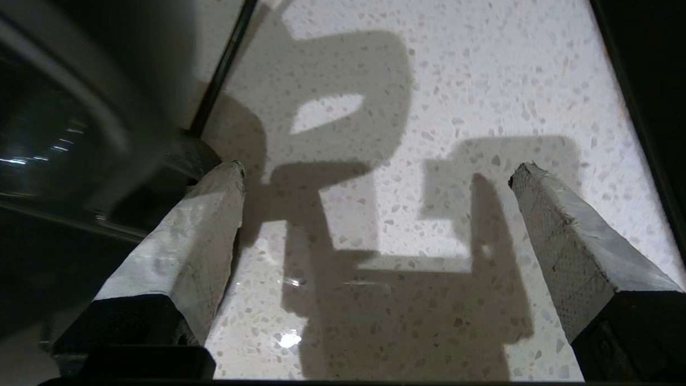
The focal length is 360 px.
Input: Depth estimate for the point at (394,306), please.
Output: Roughly 14.4 cm
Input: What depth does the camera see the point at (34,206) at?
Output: Roughly 7.7 cm
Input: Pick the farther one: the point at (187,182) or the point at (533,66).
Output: The point at (533,66)
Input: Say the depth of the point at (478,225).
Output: Roughly 14.7 cm
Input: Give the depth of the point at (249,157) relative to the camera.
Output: Roughly 18.2 cm
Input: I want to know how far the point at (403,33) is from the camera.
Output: Roughly 18.7 cm
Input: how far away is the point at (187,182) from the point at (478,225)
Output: Roughly 11.3 cm
